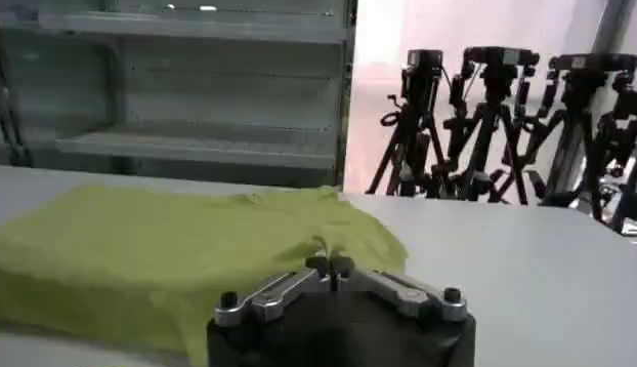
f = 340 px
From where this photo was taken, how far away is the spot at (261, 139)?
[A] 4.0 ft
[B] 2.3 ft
[A] 4.0 ft
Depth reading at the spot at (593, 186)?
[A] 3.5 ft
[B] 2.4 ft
[A] 3.5 ft
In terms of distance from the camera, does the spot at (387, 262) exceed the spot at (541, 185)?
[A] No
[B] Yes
[A] No
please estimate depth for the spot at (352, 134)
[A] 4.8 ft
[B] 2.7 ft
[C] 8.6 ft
[A] 4.8 ft
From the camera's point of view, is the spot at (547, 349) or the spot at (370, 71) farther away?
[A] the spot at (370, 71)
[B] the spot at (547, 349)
[A] the spot at (370, 71)
